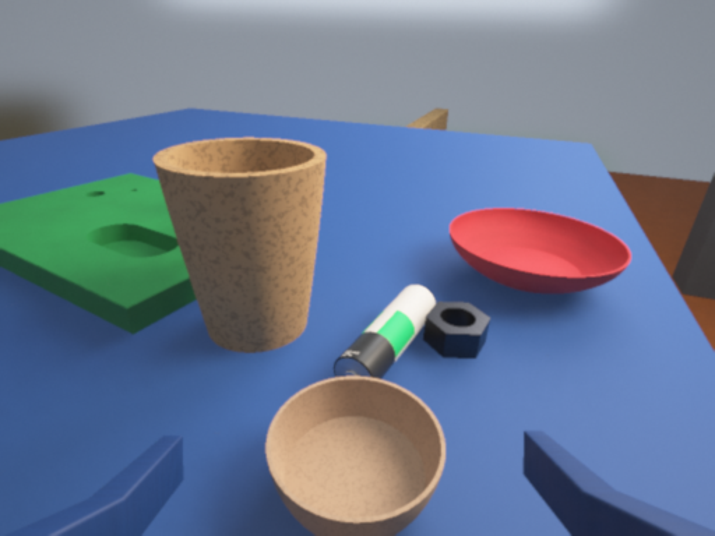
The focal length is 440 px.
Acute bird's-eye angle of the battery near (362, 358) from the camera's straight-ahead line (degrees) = 29
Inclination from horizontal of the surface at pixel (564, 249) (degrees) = 35
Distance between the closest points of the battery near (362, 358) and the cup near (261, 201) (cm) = 3.0
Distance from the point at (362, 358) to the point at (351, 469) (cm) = 4.1
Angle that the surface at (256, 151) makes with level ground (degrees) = 85
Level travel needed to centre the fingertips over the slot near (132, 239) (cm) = 21.1
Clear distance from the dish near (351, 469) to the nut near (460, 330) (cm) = 4.7
